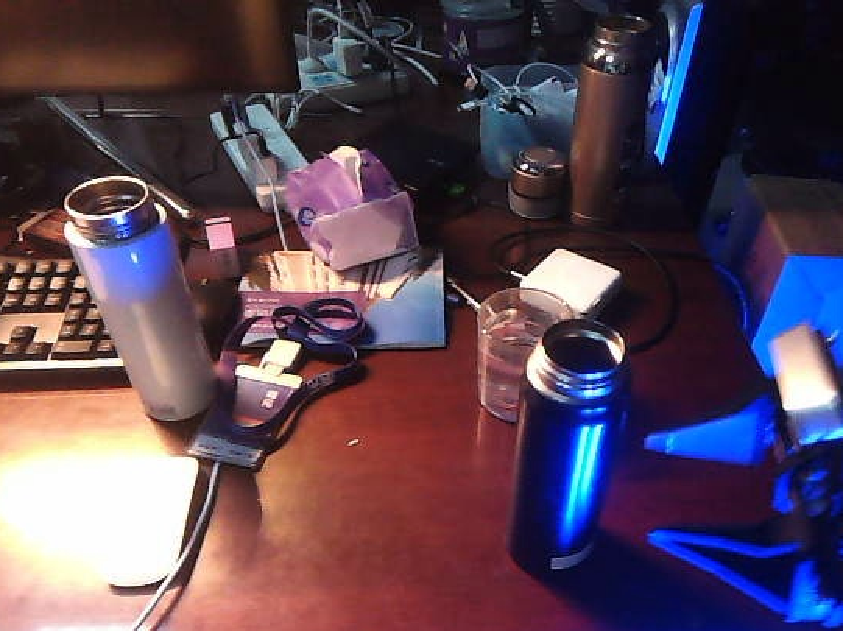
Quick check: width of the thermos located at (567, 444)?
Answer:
~2.4 inches
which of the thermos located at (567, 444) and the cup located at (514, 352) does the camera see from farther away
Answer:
the cup
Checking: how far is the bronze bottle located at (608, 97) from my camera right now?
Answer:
~29.0 inches
